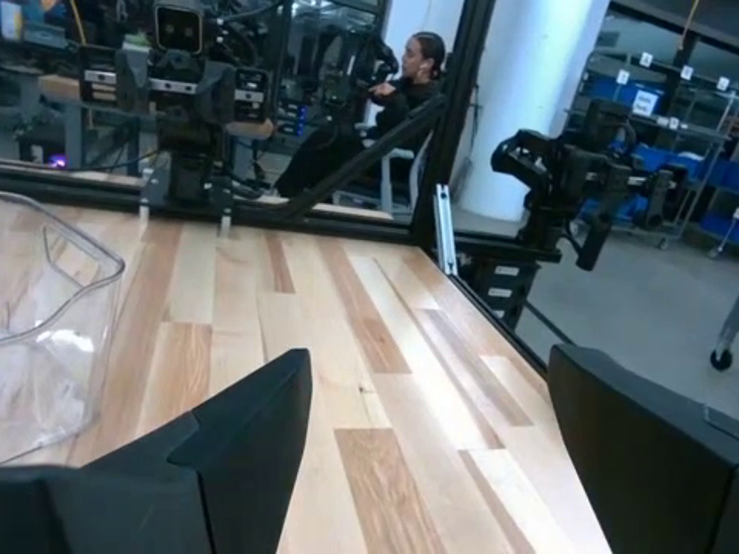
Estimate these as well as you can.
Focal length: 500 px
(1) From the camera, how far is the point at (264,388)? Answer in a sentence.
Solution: Measured from the camera, the point at (264,388) is 84 millimeters away.
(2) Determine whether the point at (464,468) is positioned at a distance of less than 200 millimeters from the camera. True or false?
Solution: False.
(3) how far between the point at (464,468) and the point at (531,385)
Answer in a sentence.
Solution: distance from the point at (464,468) to the point at (531,385) is roughly 159 millimeters
